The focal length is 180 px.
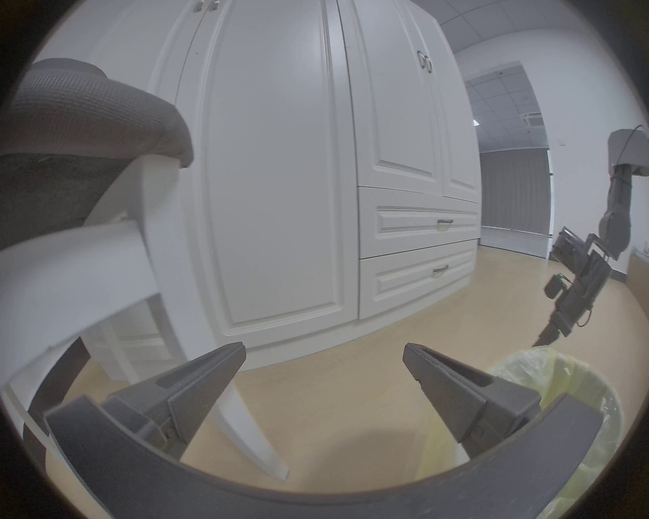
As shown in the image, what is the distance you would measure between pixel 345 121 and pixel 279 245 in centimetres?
33.8

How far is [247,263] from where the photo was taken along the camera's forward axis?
0.343 metres

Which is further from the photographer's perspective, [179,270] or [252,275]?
[252,275]

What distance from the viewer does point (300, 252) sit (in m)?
0.385

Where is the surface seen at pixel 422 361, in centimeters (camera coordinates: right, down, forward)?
(4.8, 4.9, 7.0)

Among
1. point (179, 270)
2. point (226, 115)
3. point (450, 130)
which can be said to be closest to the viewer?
point (179, 270)

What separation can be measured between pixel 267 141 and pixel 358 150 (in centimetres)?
21.9

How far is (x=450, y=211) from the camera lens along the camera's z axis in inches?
23.04

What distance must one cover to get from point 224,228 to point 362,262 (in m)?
0.334

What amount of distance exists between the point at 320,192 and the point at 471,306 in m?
0.776

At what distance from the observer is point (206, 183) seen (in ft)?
0.911

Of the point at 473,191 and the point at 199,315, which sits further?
the point at 473,191

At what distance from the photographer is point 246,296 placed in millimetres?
357

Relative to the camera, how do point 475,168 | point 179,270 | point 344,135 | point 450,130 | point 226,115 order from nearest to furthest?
point 179,270 < point 226,115 < point 344,135 < point 450,130 < point 475,168

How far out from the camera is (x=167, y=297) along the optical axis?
0.072 m

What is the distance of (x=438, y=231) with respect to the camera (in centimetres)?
57.0

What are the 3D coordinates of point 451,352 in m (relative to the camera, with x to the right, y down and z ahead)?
(0.371, 0.269, 0.405)

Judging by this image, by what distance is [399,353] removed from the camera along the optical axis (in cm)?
44.1

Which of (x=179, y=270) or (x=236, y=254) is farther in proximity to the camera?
(x=236, y=254)

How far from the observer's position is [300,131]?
0.323 m

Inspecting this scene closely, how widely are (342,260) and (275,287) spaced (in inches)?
6.83

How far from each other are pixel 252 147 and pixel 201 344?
1.147ft

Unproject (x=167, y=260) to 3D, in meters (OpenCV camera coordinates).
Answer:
(-0.082, 0.000, 0.073)
